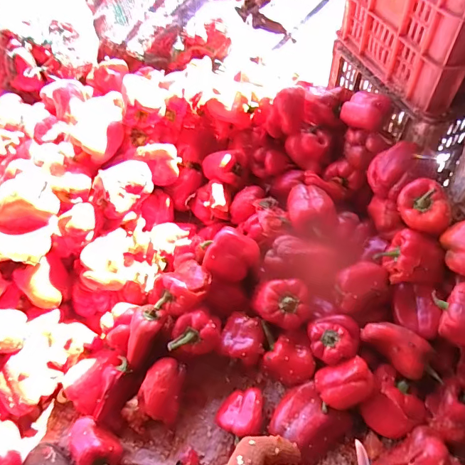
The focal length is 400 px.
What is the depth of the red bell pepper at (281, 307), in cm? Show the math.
Endpoints: (252, 304), (310, 304)
Actual size ≈ 10.6 cm
Apparent size = 310 - 252 = 58 px
Distance = focal length × actual size / apparent size = 400 × 10.6 / 58 = 73.1 cm
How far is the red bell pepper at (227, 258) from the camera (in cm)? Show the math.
Endpoints: (246, 235), (218, 279)
Actual size ≈ 9.8 cm
Apparent size = √((246 - 218)² + (279 - 235)²) = 52 px
Distance = focal length × actual size / apparent size = 400 × 9.8 / 52 = 75.4 cm
